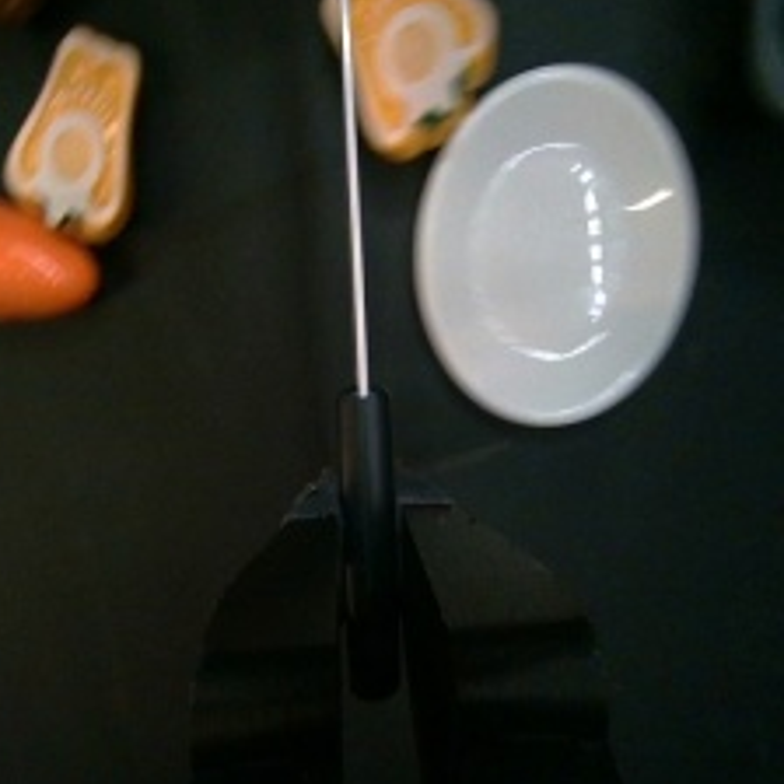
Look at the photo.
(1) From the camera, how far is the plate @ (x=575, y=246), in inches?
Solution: 8.4 in
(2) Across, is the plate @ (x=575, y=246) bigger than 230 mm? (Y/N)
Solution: N
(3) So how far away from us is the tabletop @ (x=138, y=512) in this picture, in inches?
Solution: 10.1 in
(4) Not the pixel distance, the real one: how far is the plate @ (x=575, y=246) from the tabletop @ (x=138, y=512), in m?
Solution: 0.208 m
